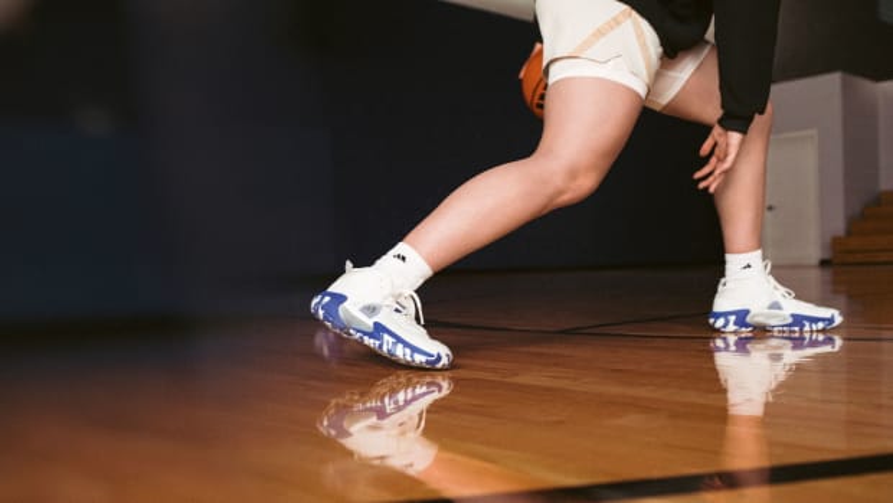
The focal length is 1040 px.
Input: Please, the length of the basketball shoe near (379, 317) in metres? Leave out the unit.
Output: 0.28
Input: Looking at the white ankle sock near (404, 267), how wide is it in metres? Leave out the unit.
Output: 0.08
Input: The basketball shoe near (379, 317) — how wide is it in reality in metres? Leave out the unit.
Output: 0.12
